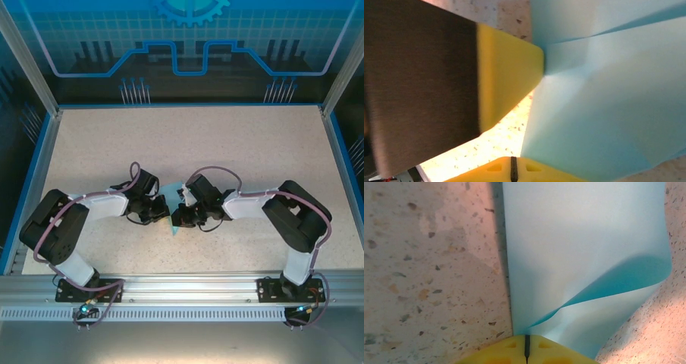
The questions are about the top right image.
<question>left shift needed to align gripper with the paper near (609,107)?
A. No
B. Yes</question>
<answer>A</answer>
